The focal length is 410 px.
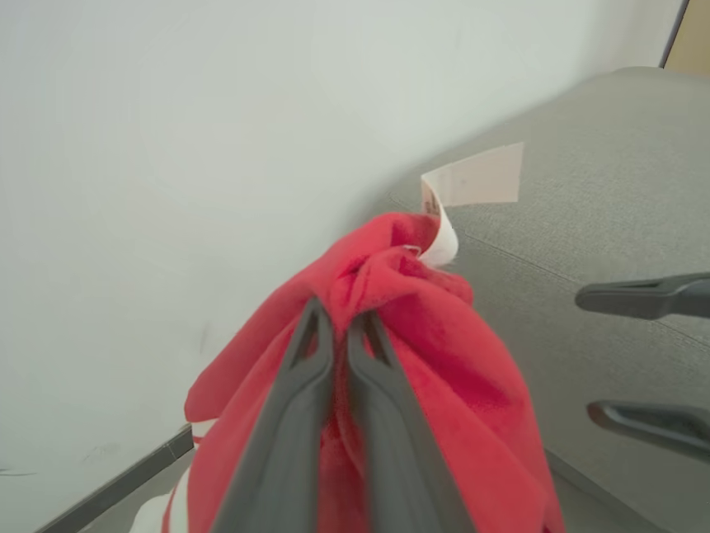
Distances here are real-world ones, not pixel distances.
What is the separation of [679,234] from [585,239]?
0.304 ft

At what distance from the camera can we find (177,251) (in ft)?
1.461

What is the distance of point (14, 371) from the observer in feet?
1.233

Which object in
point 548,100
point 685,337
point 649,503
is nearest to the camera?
point 685,337

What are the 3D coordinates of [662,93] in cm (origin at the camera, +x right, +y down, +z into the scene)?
(60.5, -33.9, 76.6)

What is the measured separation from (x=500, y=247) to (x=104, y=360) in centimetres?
46.1

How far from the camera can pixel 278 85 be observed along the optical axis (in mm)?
434

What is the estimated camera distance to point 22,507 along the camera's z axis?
447 millimetres

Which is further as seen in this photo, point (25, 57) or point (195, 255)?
point (195, 255)

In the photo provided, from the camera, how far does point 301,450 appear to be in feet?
0.203

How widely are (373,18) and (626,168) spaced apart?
1.215 feet

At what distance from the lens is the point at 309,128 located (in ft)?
1.611

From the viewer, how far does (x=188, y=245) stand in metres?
0.450

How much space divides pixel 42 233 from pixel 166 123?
5.82 inches

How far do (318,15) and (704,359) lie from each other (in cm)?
49.9

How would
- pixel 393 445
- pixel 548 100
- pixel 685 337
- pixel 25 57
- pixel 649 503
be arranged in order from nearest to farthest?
pixel 393 445 < pixel 25 57 < pixel 685 337 < pixel 649 503 < pixel 548 100

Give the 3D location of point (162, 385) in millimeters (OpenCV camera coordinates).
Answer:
(-250, 156, 520)

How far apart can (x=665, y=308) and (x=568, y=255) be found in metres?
0.298

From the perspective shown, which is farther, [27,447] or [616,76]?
[616,76]

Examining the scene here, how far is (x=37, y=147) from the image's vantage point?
30.9 centimetres

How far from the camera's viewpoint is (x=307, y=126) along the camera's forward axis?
48.8cm

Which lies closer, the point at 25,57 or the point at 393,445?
the point at 393,445

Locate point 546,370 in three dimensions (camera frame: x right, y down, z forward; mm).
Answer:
(206, 113, 440)
